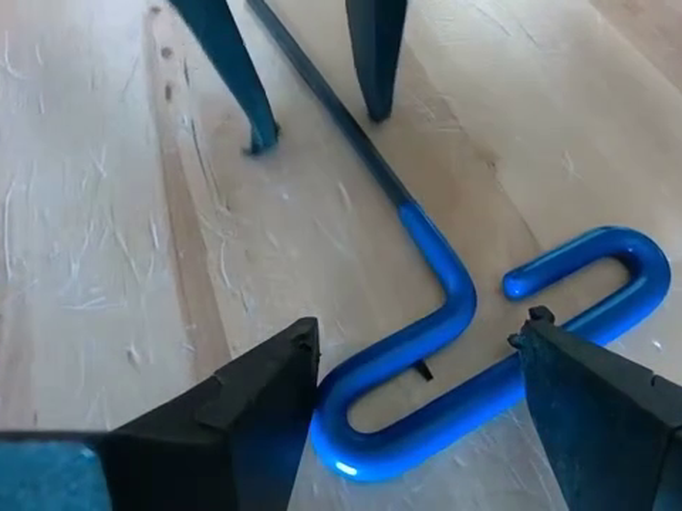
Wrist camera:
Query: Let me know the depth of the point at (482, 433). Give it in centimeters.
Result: 11.6 centimeters
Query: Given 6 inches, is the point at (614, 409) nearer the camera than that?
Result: yes
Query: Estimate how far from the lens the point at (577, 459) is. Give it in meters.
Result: 0.077 meters
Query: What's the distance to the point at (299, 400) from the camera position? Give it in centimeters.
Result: 8.8 centimeters
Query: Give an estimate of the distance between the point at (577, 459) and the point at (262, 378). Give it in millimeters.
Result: 56 millimeters
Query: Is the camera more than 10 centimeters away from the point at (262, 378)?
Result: no
